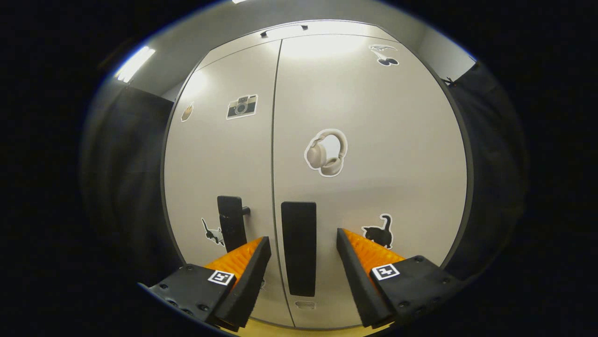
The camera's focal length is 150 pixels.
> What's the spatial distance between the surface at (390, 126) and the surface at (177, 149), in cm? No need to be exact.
about 34cm
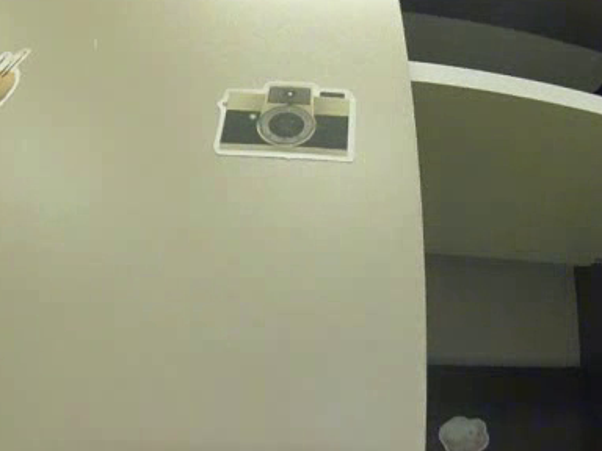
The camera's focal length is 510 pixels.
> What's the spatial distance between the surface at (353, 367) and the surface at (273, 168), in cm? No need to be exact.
about 8cm
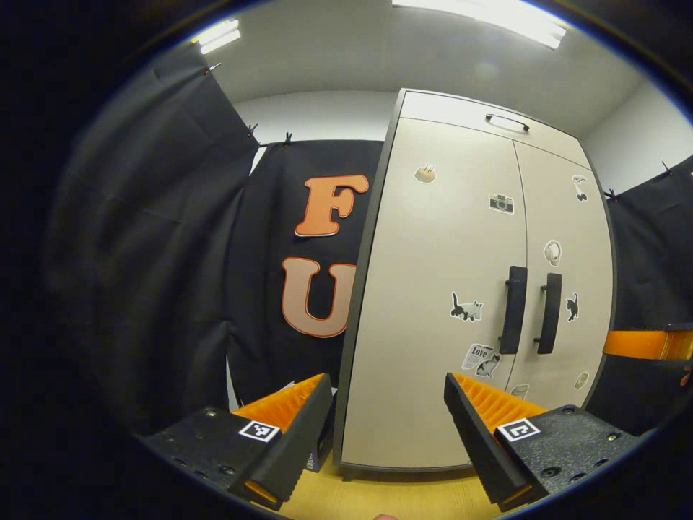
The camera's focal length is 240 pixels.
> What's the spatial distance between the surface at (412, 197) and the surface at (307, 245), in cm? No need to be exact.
about 61cm
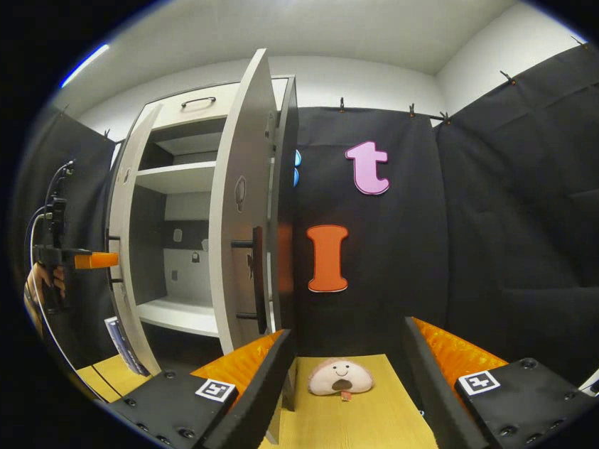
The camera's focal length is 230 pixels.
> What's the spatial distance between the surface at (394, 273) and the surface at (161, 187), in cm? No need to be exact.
about 101cm
